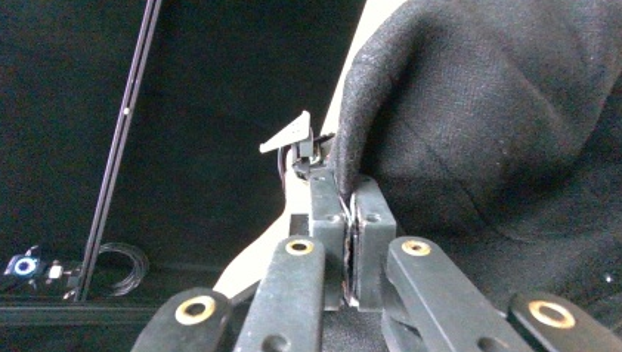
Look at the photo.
Q1. i need the depth for point [209, 129]
Use inches. Digits only.
A1. 52.2

Q2. I need the actual distance from point [209, 129] to point [37, 37], not the on-screen one. Use inches. Digits only.
A2. 23.7

Q3. How far does point [149, 110] lie from the point of view of this shot? Use inches. Digits only.
A3. 47.8

Q4. What's the distance between point [315, 161] and point [210, 277]? Use inches. Digits only.
A4. 51.3

Q5. Is it point [37, 37] or point [315, 161] that's farther from the camera?
A5. point [37, 37]

Q6. which of point [34, 329] and point [210, 277] does the camera see from farther away
A6. point [210, 277]

Q7. distance camera point [65, 15]
Use inches. Digits only.
A7. 40.7

